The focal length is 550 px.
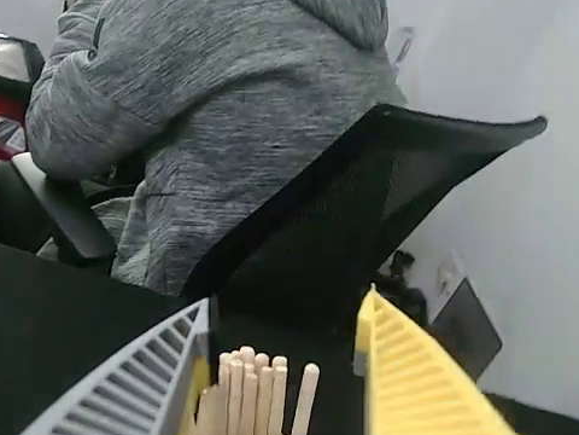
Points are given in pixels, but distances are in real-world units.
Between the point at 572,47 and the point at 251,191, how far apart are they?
1.023 m

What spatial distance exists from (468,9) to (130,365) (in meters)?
1.723

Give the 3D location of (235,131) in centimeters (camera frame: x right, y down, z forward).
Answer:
(-5.9, -9.5, 60.0)

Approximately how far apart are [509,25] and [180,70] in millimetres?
1173

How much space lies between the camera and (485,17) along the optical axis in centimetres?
155.3

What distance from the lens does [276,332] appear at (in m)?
0.518

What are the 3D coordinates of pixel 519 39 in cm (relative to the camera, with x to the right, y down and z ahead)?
(58.0, -45.1, 143.6)

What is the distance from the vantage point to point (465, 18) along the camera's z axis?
1.615m

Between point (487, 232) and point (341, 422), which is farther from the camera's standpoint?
point (487, 232)

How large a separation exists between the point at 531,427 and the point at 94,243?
0.493 metres

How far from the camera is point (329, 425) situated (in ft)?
1.466

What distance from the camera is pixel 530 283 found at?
123.1 cm

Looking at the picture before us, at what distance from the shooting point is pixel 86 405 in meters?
0.089

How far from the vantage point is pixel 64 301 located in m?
0.453

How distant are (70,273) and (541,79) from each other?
1232mm

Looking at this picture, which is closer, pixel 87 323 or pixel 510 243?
pixel 87 323

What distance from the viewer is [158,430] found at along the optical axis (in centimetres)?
8.6

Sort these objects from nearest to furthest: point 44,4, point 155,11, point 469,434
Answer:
1. point 469,434
2. point 155,11
3. point 44,4

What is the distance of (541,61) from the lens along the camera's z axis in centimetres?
136.1

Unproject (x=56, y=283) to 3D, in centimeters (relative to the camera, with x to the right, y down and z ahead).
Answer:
(-20.3, 5.7, 46.6)

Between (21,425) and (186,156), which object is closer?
(21,425)

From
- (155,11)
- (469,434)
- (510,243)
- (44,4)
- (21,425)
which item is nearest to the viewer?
(469,434)
